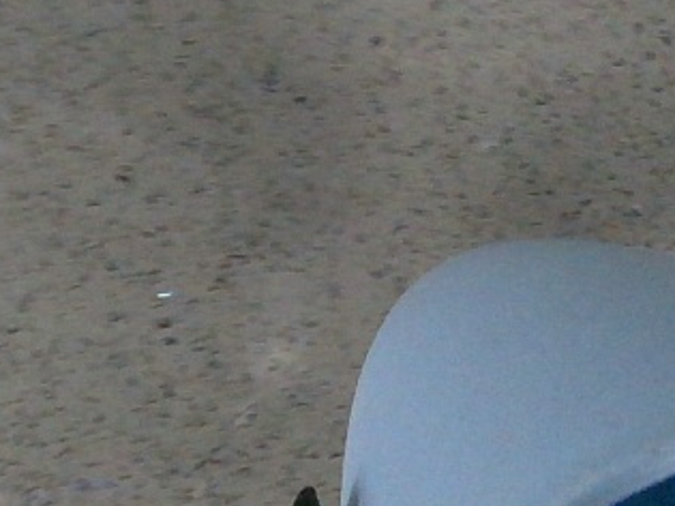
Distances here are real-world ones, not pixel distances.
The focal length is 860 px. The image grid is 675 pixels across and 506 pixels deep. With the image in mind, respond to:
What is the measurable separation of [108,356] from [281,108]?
8.2cm

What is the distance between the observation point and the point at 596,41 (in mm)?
253

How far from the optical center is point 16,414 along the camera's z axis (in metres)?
0.22

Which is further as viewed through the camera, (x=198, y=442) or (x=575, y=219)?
(x=575, y=219)

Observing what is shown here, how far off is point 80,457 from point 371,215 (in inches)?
4.10

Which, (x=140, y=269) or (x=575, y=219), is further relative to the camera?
(x=575, y=219)

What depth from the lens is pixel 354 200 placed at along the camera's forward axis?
0.787ft

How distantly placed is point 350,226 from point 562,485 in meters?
0.18

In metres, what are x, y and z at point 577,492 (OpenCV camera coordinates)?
(0.018, 0.018, 0.063)

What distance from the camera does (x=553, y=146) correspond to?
25.0cm

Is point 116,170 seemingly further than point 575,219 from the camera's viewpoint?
No

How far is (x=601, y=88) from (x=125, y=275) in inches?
5.61

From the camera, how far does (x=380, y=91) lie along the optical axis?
0.24 metres

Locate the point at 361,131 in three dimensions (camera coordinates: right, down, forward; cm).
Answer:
(0.6, -3.3, 24.1)

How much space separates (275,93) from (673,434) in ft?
0.61

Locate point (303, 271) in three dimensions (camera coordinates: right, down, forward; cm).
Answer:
(-1.0, 0.5, 23.7)

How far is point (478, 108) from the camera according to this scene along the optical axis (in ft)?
0.81

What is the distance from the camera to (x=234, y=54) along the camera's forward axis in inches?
9.24

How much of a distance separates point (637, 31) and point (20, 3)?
6.68 inches

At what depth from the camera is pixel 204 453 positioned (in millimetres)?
231

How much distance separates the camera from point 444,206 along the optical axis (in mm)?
245
